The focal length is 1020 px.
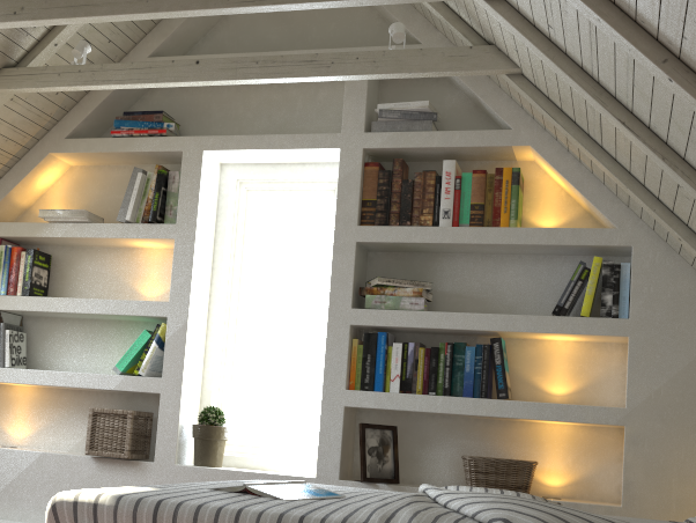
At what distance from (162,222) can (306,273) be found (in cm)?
67

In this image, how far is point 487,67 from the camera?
3.50 meters

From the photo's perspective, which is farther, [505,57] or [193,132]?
[193,132]

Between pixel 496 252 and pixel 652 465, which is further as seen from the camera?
pixel 496 252

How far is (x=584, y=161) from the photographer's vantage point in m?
3.82

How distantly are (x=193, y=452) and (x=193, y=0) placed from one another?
1.97 metres

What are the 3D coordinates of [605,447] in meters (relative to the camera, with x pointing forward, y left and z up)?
(3.88, -0.97, -0.70)

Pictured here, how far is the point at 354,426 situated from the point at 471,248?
0.85 m

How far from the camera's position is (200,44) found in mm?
4635

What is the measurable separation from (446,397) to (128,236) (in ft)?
5.01

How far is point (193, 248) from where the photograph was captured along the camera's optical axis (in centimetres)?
424

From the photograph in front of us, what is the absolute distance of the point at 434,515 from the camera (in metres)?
2.22

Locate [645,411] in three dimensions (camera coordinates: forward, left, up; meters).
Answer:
(3.68, -1.05, -0.54)

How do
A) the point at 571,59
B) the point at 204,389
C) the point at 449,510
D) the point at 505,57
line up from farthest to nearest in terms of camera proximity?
1. the point at 204,389
2. the point at 505,57
3. the point at 571,59
4. the point at 449,510

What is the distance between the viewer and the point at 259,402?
14.5 feet

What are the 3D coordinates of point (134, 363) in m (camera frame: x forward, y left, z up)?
(4.31, 0.92, -0.44)

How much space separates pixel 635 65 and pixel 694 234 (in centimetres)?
99

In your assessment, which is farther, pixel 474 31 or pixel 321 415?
pixel 321 415

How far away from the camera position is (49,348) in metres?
4.55

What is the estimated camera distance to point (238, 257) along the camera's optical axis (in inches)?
177

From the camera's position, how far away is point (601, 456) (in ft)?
12.7

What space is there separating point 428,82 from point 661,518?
1953mm

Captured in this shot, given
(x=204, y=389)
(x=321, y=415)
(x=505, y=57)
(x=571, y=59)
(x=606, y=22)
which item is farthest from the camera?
(x=204, y=389)
